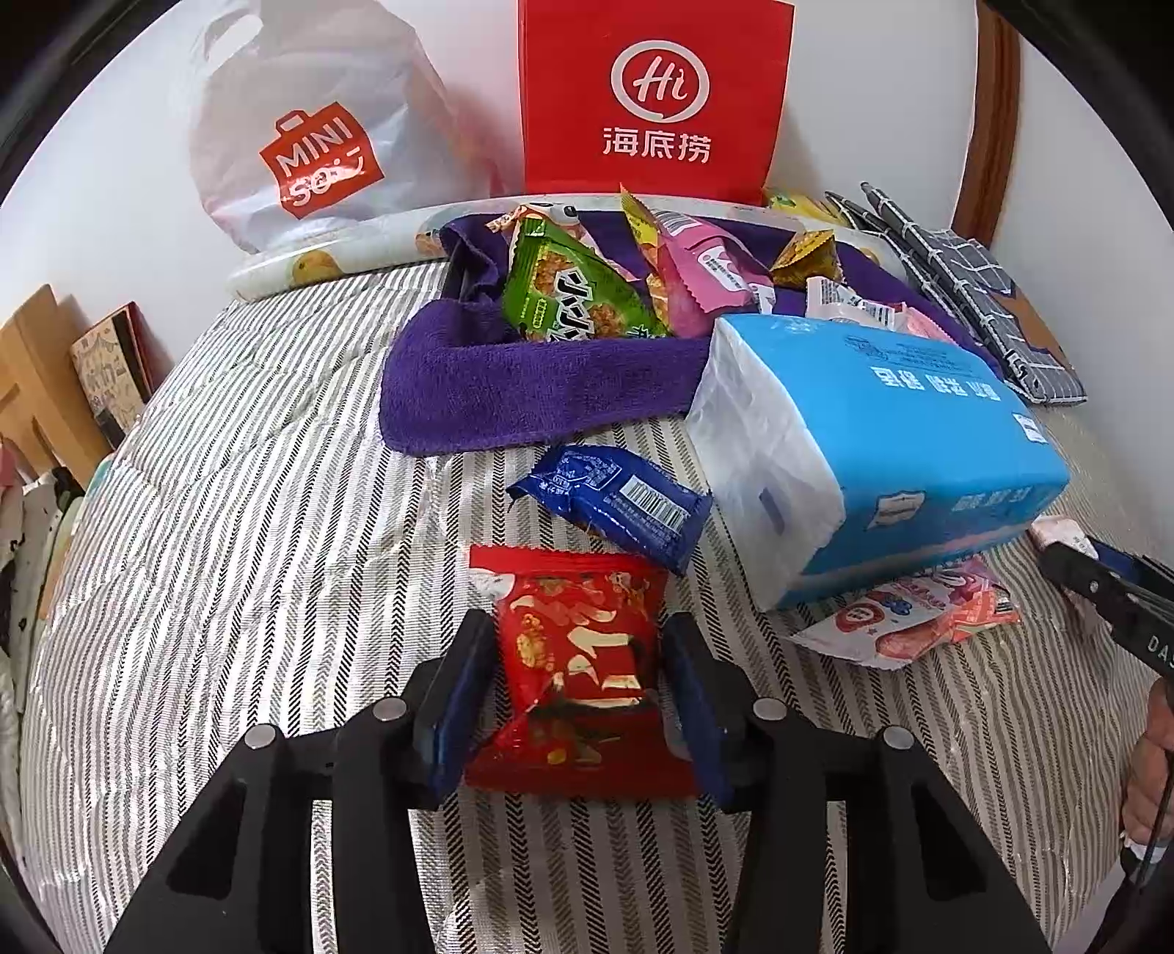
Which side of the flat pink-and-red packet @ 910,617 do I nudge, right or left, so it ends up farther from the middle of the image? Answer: Left
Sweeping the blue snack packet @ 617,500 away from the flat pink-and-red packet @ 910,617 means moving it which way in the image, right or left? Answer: Left
